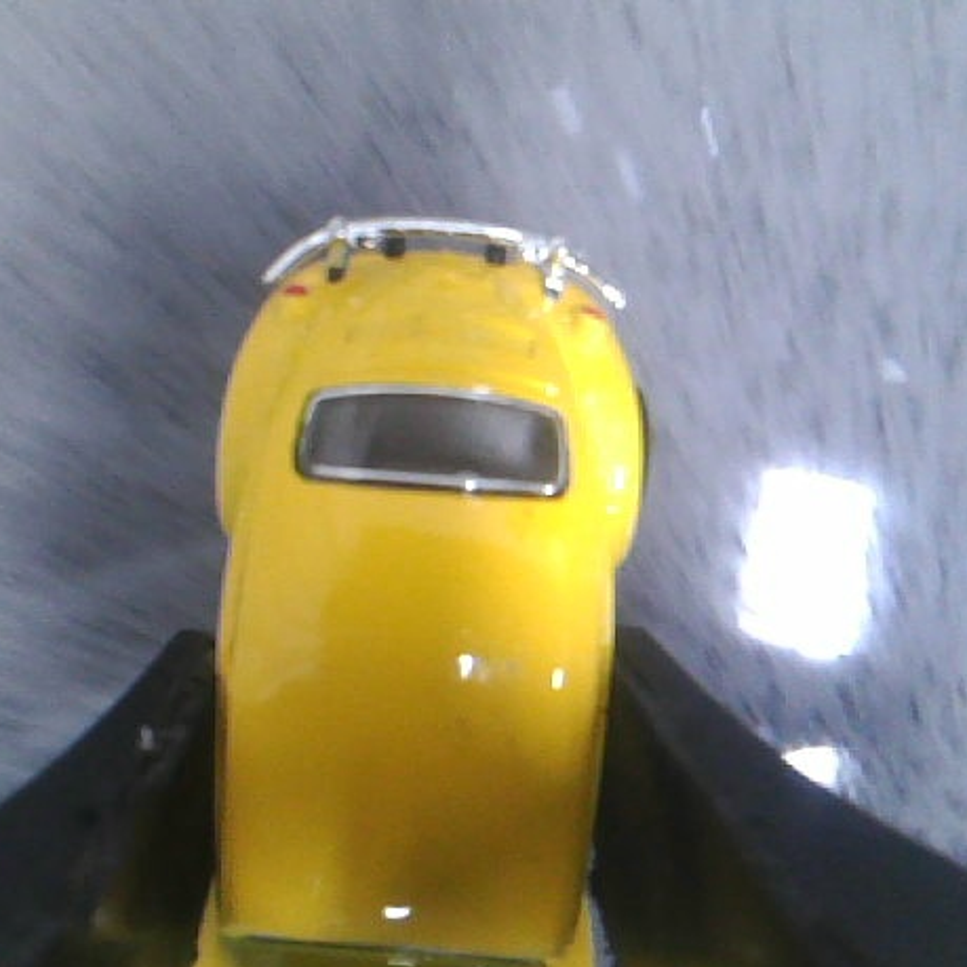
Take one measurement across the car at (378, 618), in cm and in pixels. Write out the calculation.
True span ≈ 3.7 cm
Edge pixels: (223, 609), (614, 633)
Apparent span = √((614 − 223)² + (633 − 609)²) = 392 px
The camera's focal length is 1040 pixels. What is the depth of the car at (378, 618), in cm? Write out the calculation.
Distance = focal length × true span ÷ apparent span = 1040 × 3.7 ÷ 392 = 9.8 cm
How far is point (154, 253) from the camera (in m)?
0.167
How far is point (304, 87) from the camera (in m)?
0.162
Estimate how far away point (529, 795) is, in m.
0.092
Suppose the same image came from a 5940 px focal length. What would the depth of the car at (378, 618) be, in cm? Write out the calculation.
Distance = focal length × true span ÷ apparent span = 5940 × 3.7 ÷ 392 = 56.1 cm
